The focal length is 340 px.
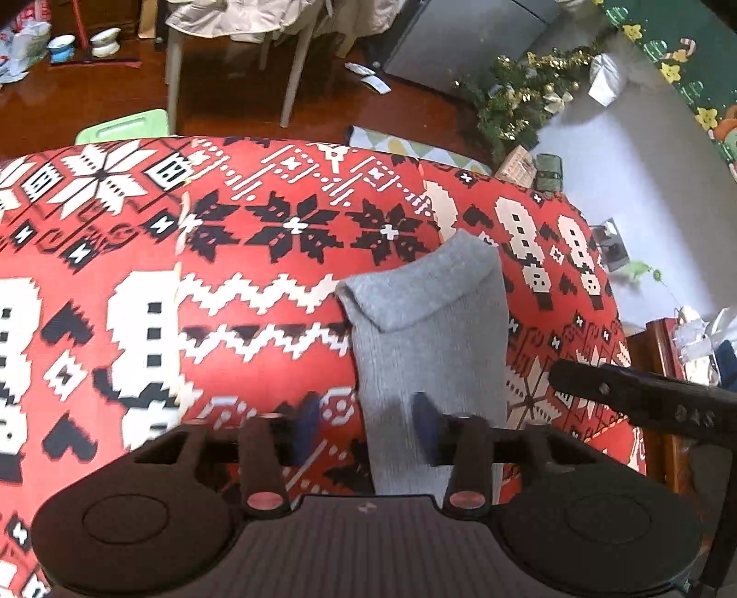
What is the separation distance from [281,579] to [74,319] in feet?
0.73

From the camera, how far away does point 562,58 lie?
0.83m

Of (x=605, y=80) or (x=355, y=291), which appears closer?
(x=355, y=291)

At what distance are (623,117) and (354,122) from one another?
3.161 ft

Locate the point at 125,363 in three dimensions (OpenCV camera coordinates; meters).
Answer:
(-0.151, 0.026, 0.173)

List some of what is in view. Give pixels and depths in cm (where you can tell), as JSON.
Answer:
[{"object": "green stool", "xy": [124, 126], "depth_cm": 37.7}, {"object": "red patterned tablecloth", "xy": [258, 349], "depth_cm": 21.4}, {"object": "floor", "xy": [92, 87]}, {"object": "grey knitted garment", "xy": [428, 340], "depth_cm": 22.5}]

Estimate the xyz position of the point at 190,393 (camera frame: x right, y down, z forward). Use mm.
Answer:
(-109, 44, 187)

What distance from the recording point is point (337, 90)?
106.0 centimetres

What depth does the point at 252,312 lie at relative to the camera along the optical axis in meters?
0.22

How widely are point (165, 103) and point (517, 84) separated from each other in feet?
4.10

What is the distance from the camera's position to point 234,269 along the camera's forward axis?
223 millimetres

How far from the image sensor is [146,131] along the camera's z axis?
1.281ft

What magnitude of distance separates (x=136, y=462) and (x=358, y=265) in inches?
8.64

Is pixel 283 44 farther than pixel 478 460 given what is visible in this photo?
Yes

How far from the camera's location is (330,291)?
24.7 centimetres

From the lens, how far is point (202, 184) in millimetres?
232

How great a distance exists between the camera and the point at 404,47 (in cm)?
104.9

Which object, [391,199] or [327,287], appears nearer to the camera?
[327,287]
